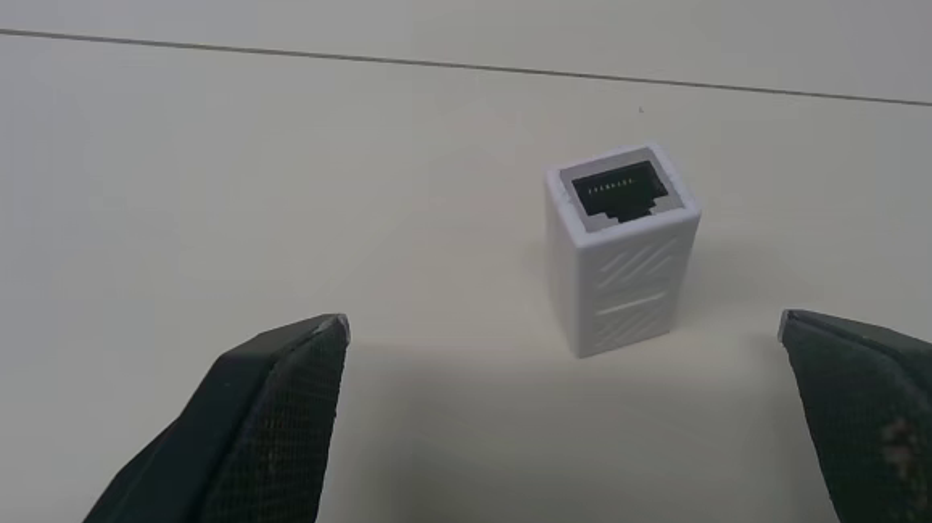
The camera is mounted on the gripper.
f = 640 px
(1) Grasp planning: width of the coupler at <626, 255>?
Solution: 2.5 cm
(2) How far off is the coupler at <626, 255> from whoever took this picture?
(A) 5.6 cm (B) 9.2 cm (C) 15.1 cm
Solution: B
